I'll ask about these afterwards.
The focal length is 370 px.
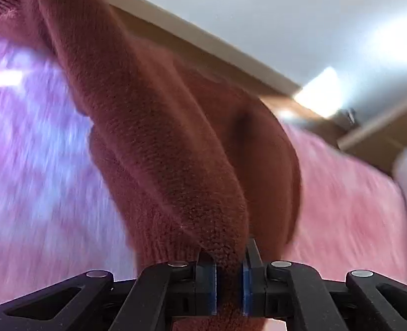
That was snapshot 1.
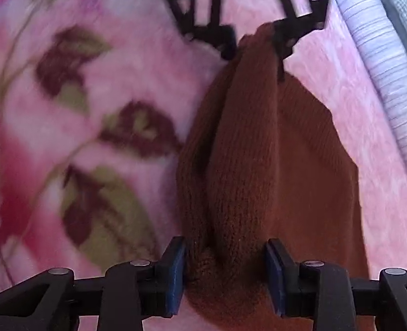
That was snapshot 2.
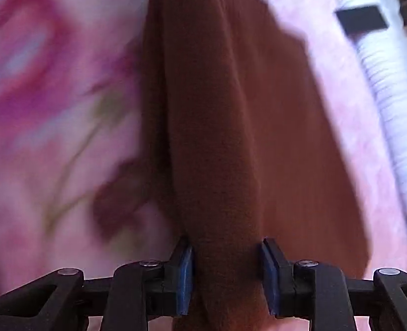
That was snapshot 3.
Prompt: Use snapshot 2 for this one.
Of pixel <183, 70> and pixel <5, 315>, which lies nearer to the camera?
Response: Pixel <5, 315>

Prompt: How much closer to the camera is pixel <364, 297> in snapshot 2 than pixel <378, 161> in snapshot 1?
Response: 173.3 cm

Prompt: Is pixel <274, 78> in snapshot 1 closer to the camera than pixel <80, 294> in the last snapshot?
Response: No

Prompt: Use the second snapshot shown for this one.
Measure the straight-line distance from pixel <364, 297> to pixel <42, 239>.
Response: 14.5 cm

